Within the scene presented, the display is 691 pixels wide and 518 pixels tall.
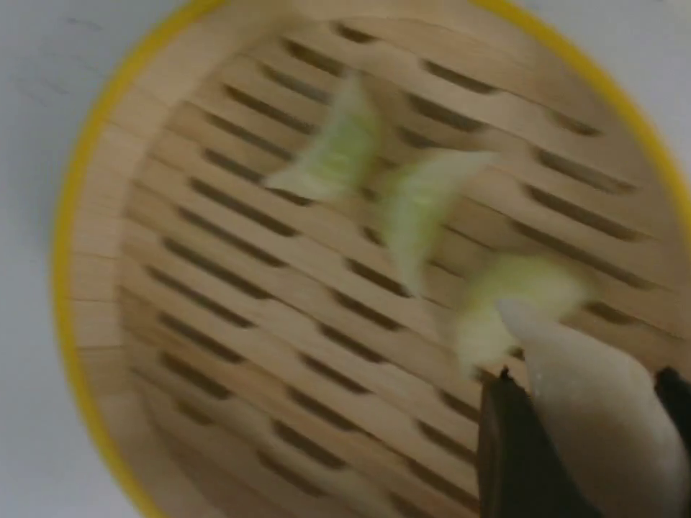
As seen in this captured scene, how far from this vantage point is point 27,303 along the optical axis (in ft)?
1.02

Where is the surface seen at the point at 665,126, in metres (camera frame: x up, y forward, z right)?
(0.052, 0.262, 0.126)

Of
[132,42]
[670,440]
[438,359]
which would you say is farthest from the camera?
[132,42]

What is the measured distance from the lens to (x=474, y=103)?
0.24 metres

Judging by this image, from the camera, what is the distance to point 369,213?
244 millimetres

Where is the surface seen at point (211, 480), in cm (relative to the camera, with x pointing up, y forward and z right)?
(-8.5, 24.9, -5.1)

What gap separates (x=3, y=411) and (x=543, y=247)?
0.843 feet

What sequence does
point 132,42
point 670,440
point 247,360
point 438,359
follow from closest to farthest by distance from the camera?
1. point 670,440
2. point 438,359
3. point 247,360
4. point 132,42

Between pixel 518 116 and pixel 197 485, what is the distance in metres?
0.18

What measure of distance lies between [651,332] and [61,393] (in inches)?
9.92

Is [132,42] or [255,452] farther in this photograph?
[132,42]

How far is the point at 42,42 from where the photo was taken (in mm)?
325

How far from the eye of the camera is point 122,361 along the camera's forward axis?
0.26m

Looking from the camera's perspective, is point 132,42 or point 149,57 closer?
point 149,57

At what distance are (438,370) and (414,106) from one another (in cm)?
9.7

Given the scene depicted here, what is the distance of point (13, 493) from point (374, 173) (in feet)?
0.74

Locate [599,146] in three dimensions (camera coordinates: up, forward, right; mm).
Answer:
(39, 232, 89)

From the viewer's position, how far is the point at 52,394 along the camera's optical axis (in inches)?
11.97

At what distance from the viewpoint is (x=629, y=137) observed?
9.14 inches

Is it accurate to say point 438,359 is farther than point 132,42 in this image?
No

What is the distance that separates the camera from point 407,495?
0.23 meters

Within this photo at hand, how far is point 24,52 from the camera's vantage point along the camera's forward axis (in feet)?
1.07

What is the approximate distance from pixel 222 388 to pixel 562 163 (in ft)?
0.50
